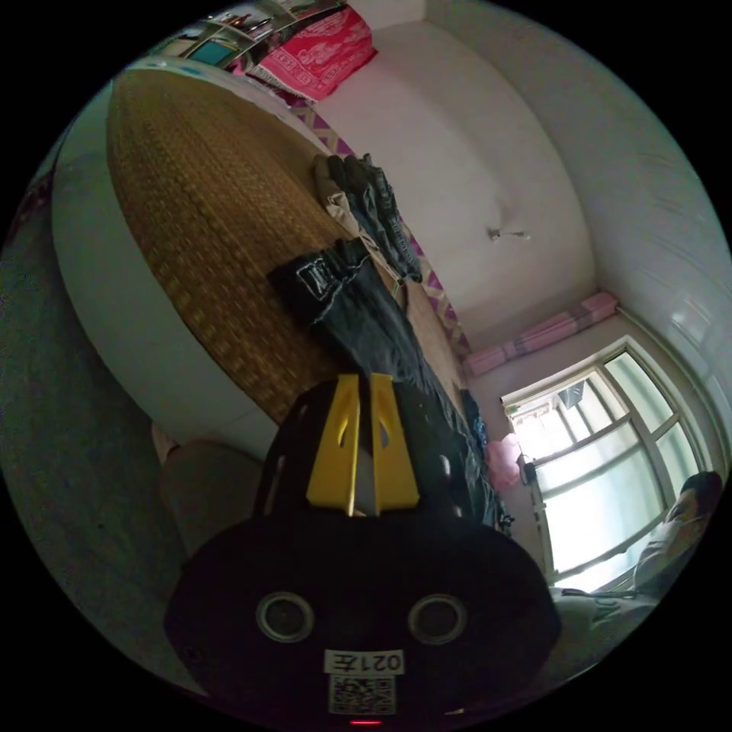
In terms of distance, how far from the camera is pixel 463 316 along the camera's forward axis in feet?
8.607

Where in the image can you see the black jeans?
[347, 305]

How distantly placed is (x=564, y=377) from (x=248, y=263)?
10.038 ft

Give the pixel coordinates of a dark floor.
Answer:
[69, 427]

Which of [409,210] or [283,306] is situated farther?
[409,210]

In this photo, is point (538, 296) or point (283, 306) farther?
point (538, 296)

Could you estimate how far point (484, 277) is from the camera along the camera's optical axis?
2.256 meters

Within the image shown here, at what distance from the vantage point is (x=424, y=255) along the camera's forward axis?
2197mm

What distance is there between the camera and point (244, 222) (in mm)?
179

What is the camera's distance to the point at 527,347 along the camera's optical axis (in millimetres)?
2385

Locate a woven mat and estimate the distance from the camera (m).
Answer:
[206,229], 0.134 m

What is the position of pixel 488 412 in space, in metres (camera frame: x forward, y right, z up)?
(2.277, 1.358, -0.475)

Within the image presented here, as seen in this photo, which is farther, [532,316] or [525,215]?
[532,316]

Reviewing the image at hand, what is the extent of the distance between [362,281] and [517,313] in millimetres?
2895

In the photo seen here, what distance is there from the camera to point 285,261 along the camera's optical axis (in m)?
0.224

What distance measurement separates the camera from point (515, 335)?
2.642 metres

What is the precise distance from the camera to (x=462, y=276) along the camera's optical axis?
2.302 metres

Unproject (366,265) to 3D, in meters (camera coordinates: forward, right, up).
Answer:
(0.482, -0.012, 0.253)

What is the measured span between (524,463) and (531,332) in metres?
1.647

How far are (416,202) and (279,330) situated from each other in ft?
8.126

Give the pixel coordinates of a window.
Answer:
(602, 466)
